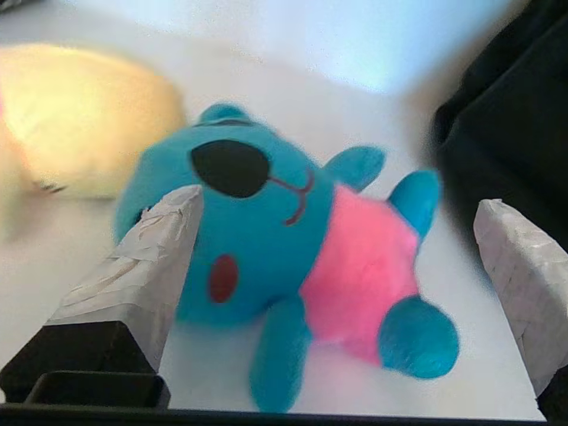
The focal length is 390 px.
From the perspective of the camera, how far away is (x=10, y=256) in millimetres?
198

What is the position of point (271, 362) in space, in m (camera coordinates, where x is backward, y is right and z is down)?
(-0.165, -0.005, 0.064)

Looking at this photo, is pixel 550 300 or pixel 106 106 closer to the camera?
pixel 550 300

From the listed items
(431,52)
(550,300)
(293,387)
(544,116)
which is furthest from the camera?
(431,52)

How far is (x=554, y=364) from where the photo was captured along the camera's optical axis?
0.260 ft

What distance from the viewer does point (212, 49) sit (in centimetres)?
44.6

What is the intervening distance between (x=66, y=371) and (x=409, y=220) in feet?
0.61

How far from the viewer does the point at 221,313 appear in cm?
17.6

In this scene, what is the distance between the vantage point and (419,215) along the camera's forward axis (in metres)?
0.22

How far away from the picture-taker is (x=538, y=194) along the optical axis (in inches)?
11.89

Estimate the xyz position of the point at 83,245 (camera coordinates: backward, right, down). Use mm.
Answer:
(-214, -108, 18)

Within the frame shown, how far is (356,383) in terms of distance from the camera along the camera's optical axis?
194 millimetres

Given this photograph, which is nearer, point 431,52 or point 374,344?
point 374,344

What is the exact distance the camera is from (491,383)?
215 millimetres

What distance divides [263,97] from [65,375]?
1.235ft

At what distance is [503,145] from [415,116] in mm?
177

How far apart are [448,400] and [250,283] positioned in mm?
127

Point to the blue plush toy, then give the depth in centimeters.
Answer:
[258,236], 17.5 centimeters
